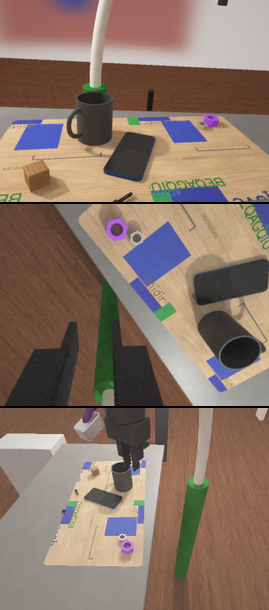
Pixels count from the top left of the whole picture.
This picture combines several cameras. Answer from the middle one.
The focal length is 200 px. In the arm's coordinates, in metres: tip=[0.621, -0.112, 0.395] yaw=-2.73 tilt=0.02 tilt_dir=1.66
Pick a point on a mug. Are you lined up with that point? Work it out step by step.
Mug: at (224, 331)
Where the gripper would land: (104, 246)
Error right in the picture ~ 0.236 m
Error up in the picture ~ -0.163 m
Picture right, in the arm's axes = (cos(yaw), sin(yaw)) = (cos(-2.73), sin(-2.73)) = (-0.916, -0.400)
Picture up, in the arm's axes = (-sin(yaw), cos(yaw)) = (0.400, -0.916)
Move = error right * picture right + error up * picture up = 0.236 * (-0.916, -0.400) + (-0.163) * (0.400, -0.916) = (-0.281, 0.055) m
Target = tip + move = (0.621, -0.112) + (-0.281, 0.055) = (0.340, -0.057) m
Length of the move = sqrt((-0.281)**2 + 0.055**2) = 0.286 m
Lined up (within 0.02 m)? 0.286 >= 0.02, so no
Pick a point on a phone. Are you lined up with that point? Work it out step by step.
Phone: at (231, 282)
Where the gripper would land: (104, 246)
Error right in the picture ~ 0.273 m
Error up in the picture ~ -0.083 m
Picture right, in the arm's axes = (cos(yaw), sin(yaw)) = (cos(-2.73), sin(-2.73)) = (-0.916, -0.400)
Picture up, in the arm's axes = (-sin(yaw), cos(yaw)) = (0.400, -0.916)
Move = error right * picture right + error up * picture up = 0.273 * (-0.916, -0.400) + (-0.083) * (0.400, -0.916) = (-0.283, -0.033) m
Target = tip + move = (0.621, -0.112) + (-0.283, -0.033) = (0.338, -0.145) m
Length of the move = sqrt((-0.283)**2 + (-0.033)**2) = 0.285 m
Lined up (within 0.02 m)? 0.285 >= 0.02, so no
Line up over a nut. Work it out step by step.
Nut: at (121, 234)
Where the gripper would land: (104, 246)
Error right in the picture ~ 0.034 m
Error up in the picture ~ 0.025 m
Picture right, in the arm's axes = (cos(yaw), sin(yaw)) = (cos(-2.73), sin(-2.73)) = (-0.916, -0.400)
Picture up, in the arm's axes = (-sin(yaw), cos(yaw)) = (0.400, -0.916)
Move = error right * picture right + error up * picture up = 0.034 * (-0.916, -0.400) + 0.025 * (0.400, -0.916) = (-0.021, -0.037) m
Target = tip + move = (0.621, -0.112) + (-0.021, -0.037) = (0.600, -0.149) m
Length of the move = sqrt((-0.021)**2 + (-0.037)**2) = 0.043 m
Lined up to begin with (within 0.02 m)? 0.043 >= 0.02, so no
